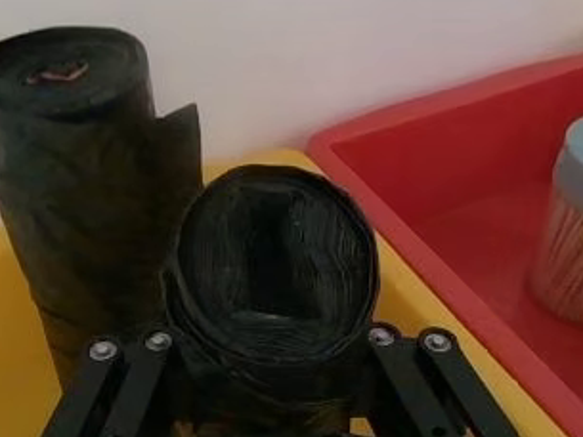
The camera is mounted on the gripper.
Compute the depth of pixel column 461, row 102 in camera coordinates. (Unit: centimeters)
around 37.0 centimeters

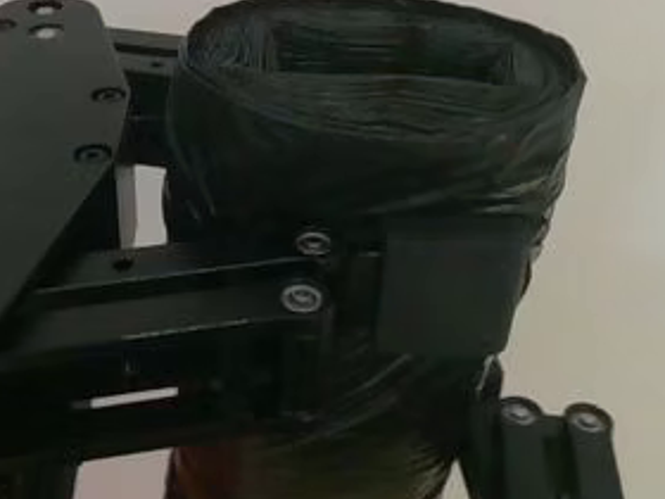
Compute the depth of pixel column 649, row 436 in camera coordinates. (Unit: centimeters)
around 26.1 centimeters

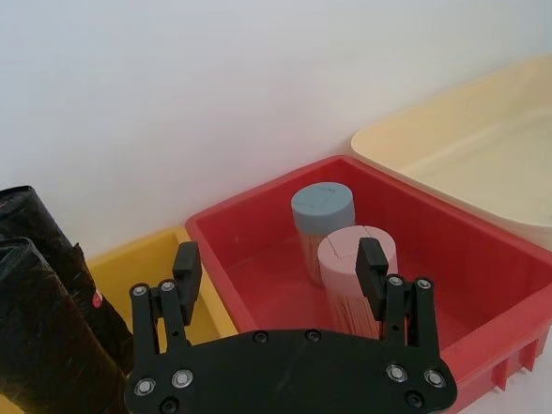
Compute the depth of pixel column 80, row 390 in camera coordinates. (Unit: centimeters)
around 18.4 centimeters

